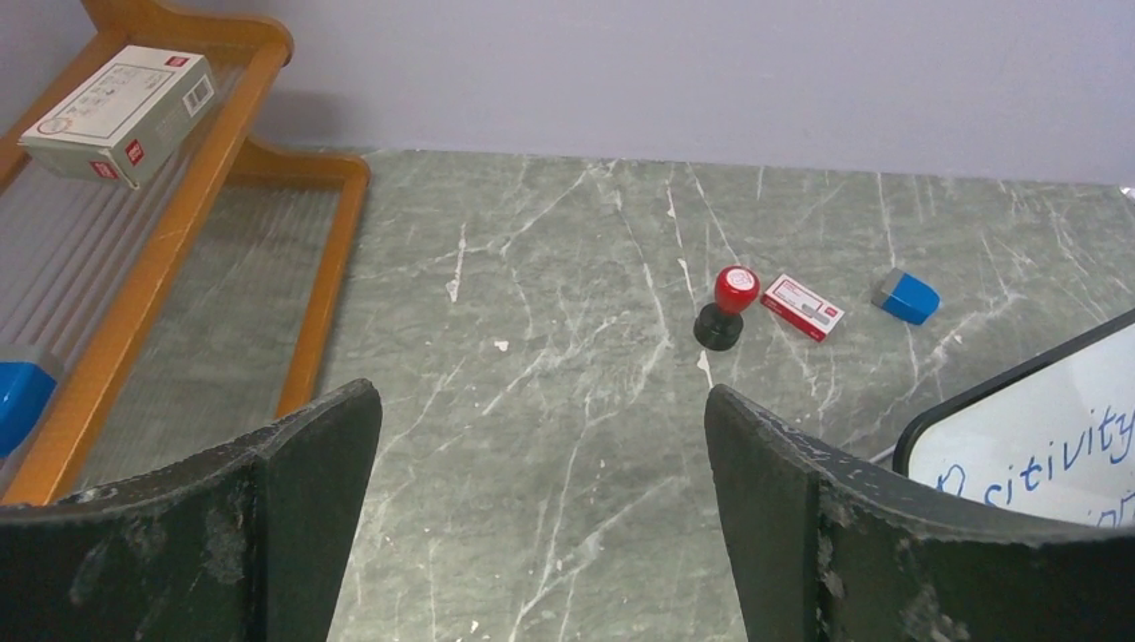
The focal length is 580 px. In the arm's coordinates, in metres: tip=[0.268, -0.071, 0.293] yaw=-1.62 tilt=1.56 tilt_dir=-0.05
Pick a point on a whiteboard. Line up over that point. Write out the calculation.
Whiteboard: pixel (1023, 447)
Where the gripper would land: (513, 627)
Error right in the image ~ 0.260 m
Error up in the image ~ 0.061 m
Image right, in the arm's axes = (cos(yaw), sin(yaw)) = (cos(-1.62), sin(-1.62)) = (-0.049, -0.999)
Image up, in the arm's axes = (-sin(yaw), cos(yaw)) = (0.999, -0.049)
Move = error right * image right + error up * image up = 0.260 * (-0.049, -0.999) + 0.061 * (0.999, -0.049) = (0.048, -0.263) m
Target = tip + move = (0.268, -0.071) + (0.048, -0.263) = (0.316, -0.334) m
Length of the move = sqrt(0.048**2 + (-0.263)**2) = 0.267 m
Lined up to begin with (within 0.02 m)? 0.267 >= 0.02, so no
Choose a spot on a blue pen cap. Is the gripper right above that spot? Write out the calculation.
Blue pen cap: pixel (30, 367)
Where the gripper would land: (513, 627)
Error right in the image ~ -0.234 m
Error up in the image ~ 0.069 m
Image right, in the arm's axes = (cos(yaw), sin(yaw)) = (cos(-1.62), sin(-1.62)) = (-0.049, -0.999)
Image up, in the arm's axes = (-sin(yaw), cos(yaw)) = (0.999, -0.049)
Move = error right * image right + error up * image up = -0.234 * (-0.049, -0.999) + 0.069 * (0.999, -0.049) = (0.080, 0.230) m
Target = tip + move = (0.268, -0.071) + (0.080, 0.230) = (0.348, 0.159) m
Length of the move = sqrt(0.080**2 + 0.230**2) = 0.244 m
Lined up (within 0.02 m)? 0.244 >= 0.02, so no
